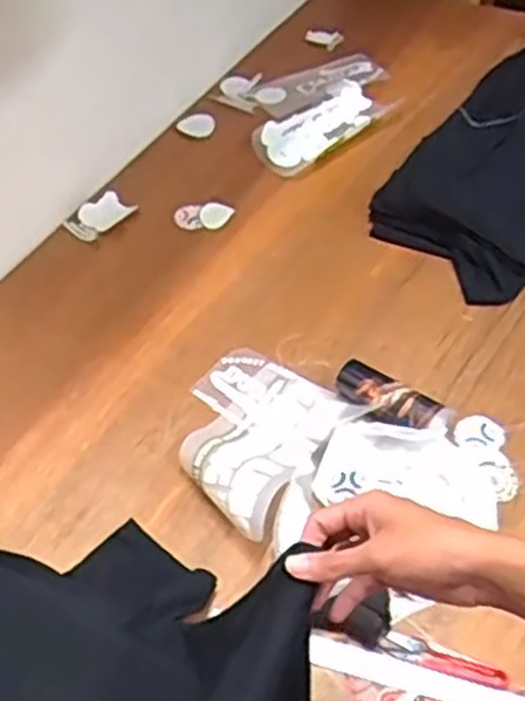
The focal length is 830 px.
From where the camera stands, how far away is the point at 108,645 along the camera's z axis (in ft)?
2.266

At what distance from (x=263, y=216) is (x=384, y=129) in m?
0.296

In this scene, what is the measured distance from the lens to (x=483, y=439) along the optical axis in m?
0.971

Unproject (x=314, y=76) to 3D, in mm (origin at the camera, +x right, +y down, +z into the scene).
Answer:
(91, -476, 1521)

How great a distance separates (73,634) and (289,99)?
1044 mm

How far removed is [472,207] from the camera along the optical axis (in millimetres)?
1324

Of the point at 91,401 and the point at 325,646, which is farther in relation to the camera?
the point at 91,401

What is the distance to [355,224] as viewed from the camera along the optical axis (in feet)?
4.056

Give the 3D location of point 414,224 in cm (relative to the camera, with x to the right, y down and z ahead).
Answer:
(21.6, -17.6, 121.1)

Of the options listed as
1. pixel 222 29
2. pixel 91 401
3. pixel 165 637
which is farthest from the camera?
pixel 222 29

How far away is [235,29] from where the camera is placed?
1743mm

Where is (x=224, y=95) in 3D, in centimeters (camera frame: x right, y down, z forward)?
(-6.7, -43.5, 148.7)

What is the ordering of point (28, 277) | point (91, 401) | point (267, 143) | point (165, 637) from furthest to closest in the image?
1. point (267, 143)
2. point (28, 277)
3. point (91, 401)
4. point (165, 637)

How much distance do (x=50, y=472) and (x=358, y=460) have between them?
0.350 metres

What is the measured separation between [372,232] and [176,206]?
308 mm

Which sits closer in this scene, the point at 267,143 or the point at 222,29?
the point at 267,143

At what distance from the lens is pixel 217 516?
90.0cm

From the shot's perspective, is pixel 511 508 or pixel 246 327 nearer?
pixel 511 508

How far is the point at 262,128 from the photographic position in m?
1.378

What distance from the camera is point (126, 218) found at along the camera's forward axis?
4.247 ft

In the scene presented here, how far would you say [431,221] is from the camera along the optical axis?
119.9 cm

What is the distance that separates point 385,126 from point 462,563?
1.039 m

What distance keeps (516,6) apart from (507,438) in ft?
3.529
